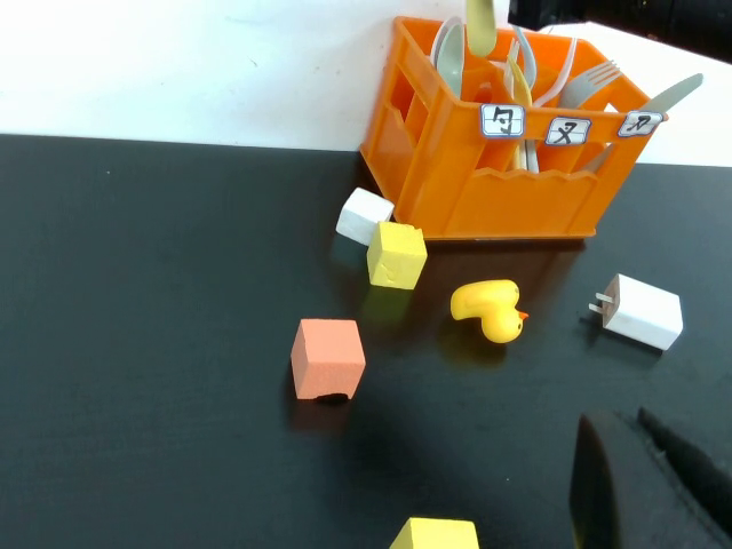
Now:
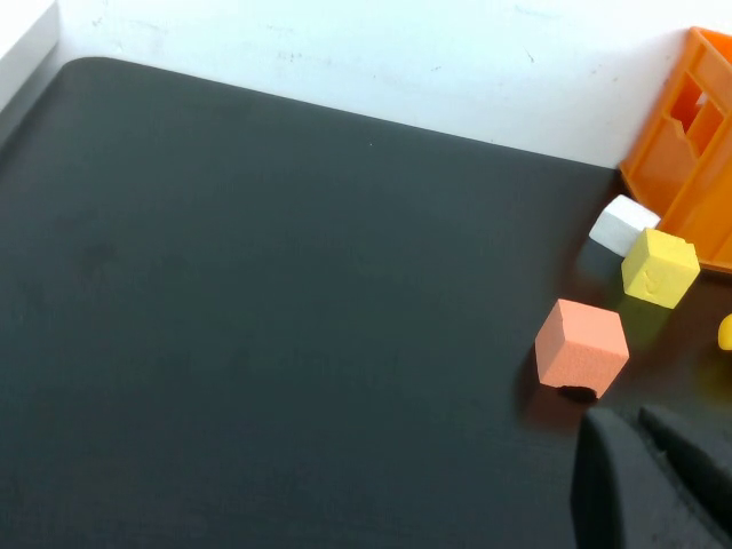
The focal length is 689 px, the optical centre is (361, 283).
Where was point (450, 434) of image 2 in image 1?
[215, 477]
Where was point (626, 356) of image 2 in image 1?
[363, 362]
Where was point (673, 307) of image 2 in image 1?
[412, 287]
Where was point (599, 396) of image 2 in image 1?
[350, 397]
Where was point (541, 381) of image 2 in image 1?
[298, 396]
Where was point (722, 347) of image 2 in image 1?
[455, 317]
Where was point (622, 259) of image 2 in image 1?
[367, 248]
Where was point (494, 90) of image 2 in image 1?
[226, 97]
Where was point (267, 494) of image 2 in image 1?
out of view
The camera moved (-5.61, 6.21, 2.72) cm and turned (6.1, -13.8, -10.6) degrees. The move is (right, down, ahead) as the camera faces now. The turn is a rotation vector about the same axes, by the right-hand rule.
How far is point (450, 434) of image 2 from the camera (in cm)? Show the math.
In image 1: (215, 477)
Lens distortion: small
Corrected for the turn = (215, 477) rotated by (-6.1, 13.8, 10.6) degrees = (340, 537)
Shift in x = 340 - 450 = -110 px
Pixels from centre = 340 - 361 = -21 px
Depth = (focal length × move right - pixels from centre × move ahead) / shift = (689 × (-5.61) - (-21) × 2.72) / (-110) = (-3865.29 - (-57.12)) / (-110) = -3808.17 / (-110) = 34.6 cm
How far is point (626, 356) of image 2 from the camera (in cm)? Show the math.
In image 1: (363, 362)
Lens distortion: small
Corrected for the turn = (363, 362) rotated by (-6.1, 13.8, 10.6) degrees = (511, 456)
Shift in x = 511 - 626 = -115 px
Pixels from centre = 511 - 361 = 150 px
Depth = (focal length × move right - pixels from centre × move ahead) / shift = (689 × (-5.61) - 150 × 2.72) / (-115) = (-3865.29 - 408) / (-115) = -4273.29 / (-115) = 37.2 cm
